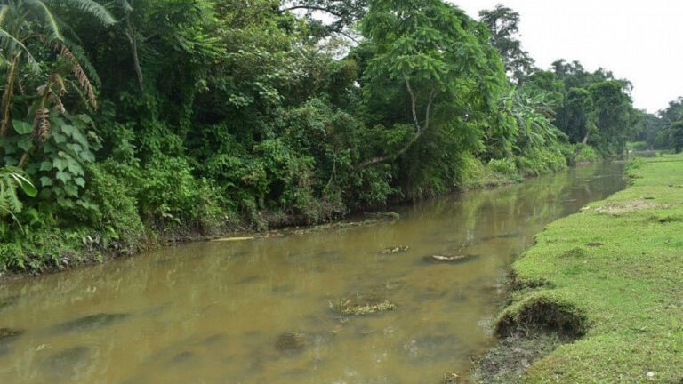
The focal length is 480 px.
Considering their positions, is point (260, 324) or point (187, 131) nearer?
point (260, 324)

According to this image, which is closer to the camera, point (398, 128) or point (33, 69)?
point (33, 69)

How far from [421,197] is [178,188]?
10600mm

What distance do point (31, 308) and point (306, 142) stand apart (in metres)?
8.45

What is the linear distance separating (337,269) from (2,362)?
4.95m

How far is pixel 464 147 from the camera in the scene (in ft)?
58.6

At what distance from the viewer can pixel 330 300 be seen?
6.72 m

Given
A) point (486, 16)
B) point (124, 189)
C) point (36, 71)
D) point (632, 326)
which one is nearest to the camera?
point (632, 326)

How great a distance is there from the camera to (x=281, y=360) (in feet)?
15.9

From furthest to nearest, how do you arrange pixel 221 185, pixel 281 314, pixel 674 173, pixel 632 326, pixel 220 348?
pixel 674 173 → pixel 221 185 → pixel 281 314 → pixel 220 348 → pixel 632 326

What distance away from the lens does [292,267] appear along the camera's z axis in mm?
8945

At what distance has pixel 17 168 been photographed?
803 cm

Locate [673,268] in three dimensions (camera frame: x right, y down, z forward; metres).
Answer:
(3.93, 0.91, 5.73)

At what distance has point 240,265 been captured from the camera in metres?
9.20

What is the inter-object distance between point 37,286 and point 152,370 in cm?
415

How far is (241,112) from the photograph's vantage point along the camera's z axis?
13148 millimetres

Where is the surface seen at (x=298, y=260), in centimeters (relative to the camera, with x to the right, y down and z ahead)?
(-84, 134, 943)

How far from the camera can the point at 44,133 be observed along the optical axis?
26.9 ft

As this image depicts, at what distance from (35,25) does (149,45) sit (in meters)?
2.57

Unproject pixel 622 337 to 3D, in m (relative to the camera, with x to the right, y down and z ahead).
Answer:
(2.35, 1.22, 4.06)

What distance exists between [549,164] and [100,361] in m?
35.5

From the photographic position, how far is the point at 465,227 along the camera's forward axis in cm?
1250

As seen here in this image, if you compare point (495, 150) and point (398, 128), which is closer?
point (398, 128)
